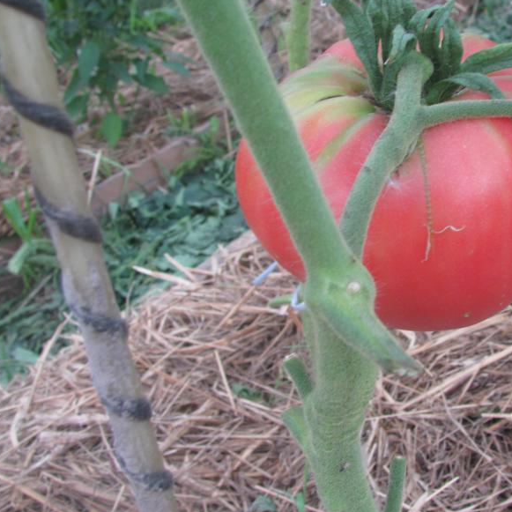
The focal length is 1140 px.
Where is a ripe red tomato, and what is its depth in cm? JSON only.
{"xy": [432, 197], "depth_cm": 31.9}
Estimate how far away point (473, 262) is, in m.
0.324
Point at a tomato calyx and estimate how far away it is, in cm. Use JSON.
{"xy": [422, 35], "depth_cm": 33.3}
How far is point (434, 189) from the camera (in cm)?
31.9
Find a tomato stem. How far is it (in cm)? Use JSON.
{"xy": [386, 152], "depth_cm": 30.1}
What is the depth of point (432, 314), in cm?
33.6
